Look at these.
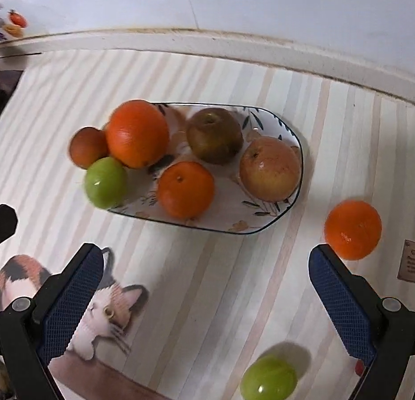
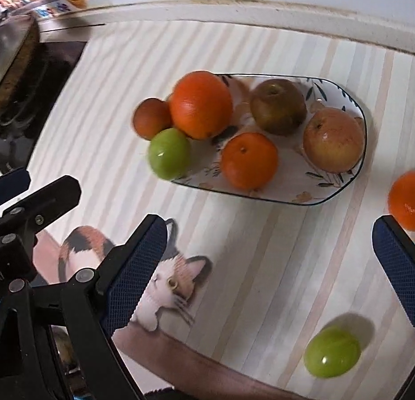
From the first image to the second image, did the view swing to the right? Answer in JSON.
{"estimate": "no"}
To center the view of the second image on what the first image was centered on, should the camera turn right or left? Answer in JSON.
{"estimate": "right"}
